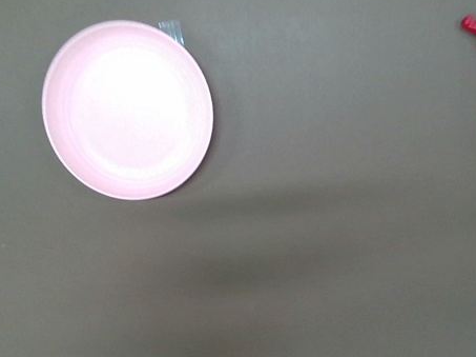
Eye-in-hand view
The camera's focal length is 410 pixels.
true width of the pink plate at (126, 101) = 19.4 cm.
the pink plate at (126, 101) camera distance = 47.8 cm.
